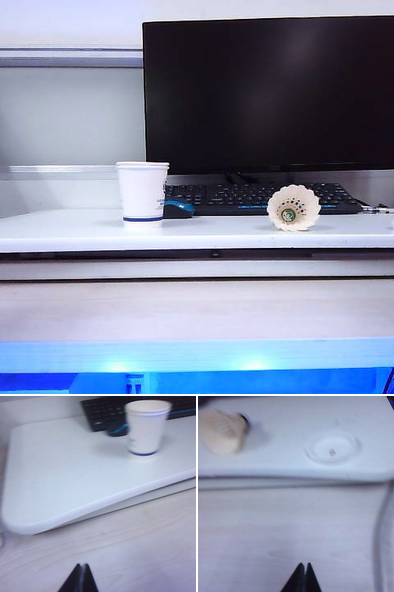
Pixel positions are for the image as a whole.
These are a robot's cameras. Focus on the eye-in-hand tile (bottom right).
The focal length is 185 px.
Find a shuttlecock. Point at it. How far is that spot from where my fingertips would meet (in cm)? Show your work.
Where the fingertips would meet: at (306, 565), depth ≈ 9.6 cm
Shuttlecock: at (220, 432), depth ≈ 28.5 cm
Ahead = object depth - fingertip depth = 28.5 - 9.6 = 18.9 cm
Right of the fingertips ≈ -14.8 cm
Down from the fingertips ≈ -12.9 cm
Distance = √(ahead² + right² + down²) = √(18.9² + (-14.8)² + (-12.9)²) = 27.3 cm
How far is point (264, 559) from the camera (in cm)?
22.5
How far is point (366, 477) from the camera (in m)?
0.232
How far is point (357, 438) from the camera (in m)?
0.274
